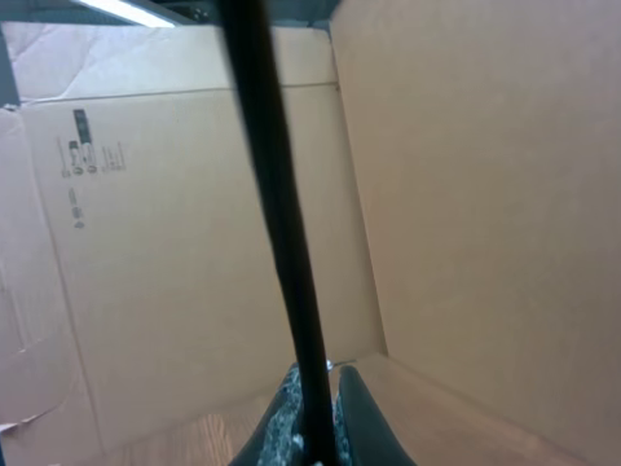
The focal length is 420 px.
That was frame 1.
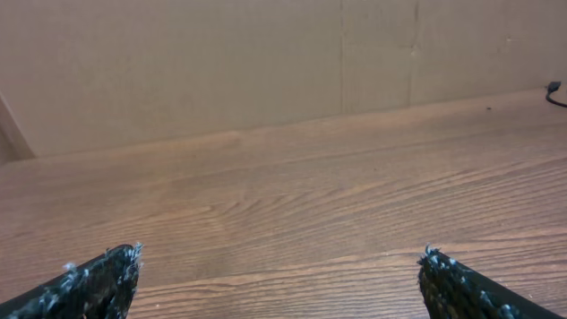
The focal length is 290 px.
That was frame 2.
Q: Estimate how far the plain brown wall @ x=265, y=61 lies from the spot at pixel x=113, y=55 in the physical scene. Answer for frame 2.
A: 28.4 cm
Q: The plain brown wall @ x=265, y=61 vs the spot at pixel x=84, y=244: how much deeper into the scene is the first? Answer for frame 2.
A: 19.9 cm
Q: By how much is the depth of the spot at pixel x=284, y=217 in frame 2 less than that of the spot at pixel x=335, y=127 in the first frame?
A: 65.0 cm
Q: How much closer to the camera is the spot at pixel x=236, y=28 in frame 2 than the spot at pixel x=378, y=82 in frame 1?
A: 22.4 cm
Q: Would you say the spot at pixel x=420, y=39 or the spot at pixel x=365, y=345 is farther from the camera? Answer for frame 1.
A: the spot at pixel x=365, y=345
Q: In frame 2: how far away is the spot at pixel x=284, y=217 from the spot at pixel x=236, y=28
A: 36.6 cm
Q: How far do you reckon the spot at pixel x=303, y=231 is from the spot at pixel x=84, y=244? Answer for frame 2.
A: 27.8 cm
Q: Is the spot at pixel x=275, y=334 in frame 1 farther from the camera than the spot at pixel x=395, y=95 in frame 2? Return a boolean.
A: true
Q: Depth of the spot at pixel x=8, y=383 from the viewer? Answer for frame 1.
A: 79.0 cm
